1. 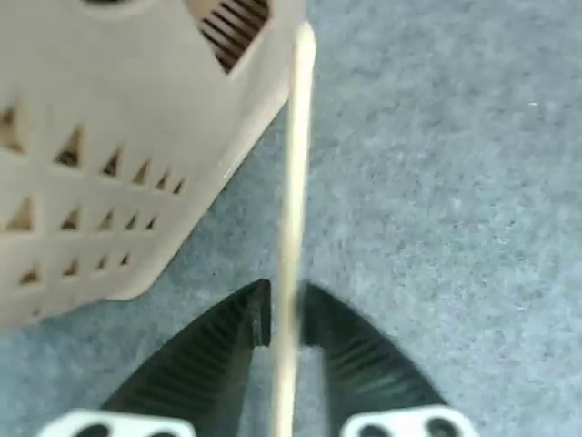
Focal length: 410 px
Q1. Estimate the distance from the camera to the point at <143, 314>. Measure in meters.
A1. 0.19

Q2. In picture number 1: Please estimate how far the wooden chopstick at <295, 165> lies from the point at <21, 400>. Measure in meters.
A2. 0.18

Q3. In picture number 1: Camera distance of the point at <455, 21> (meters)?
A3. 0.20

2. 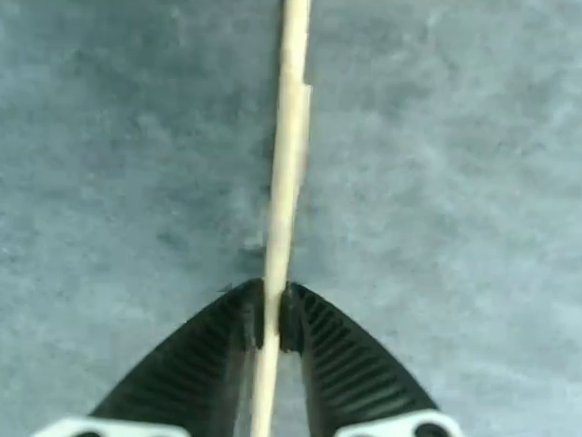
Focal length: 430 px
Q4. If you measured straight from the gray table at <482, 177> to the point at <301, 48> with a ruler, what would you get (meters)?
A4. 0.06

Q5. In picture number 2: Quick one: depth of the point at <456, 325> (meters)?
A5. 0.13

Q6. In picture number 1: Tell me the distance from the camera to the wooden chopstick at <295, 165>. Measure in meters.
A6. 0.13

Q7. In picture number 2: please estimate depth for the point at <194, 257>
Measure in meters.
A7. 0.13

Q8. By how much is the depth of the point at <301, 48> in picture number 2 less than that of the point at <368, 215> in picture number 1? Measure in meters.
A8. 0.07

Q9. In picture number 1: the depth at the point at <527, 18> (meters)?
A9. 0.20

